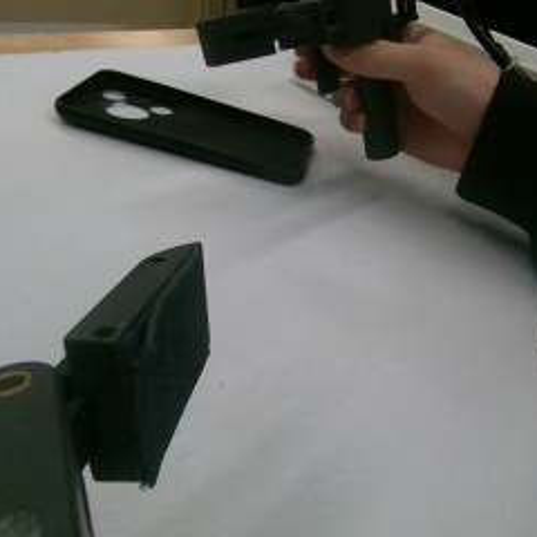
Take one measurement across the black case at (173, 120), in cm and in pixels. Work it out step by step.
Real size ≈ 16.9 cm
Edges: (71, 91), (307, 159)
Apparent size = √((307 - 71)² + (159 - 91)²) = 246 px
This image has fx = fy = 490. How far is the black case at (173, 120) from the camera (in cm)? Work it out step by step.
Distance from the camera = focal length · real size / apparent size = 490 · 16.9 / 246 = 33.7 cm
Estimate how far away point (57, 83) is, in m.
0.354
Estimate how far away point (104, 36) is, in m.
0.511
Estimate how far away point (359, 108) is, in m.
0.331
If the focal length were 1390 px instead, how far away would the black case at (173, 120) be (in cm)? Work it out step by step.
Distance from the camera = focal length · real size / apparent size = 1390 · 16.9 / 246 = 95.5 cm
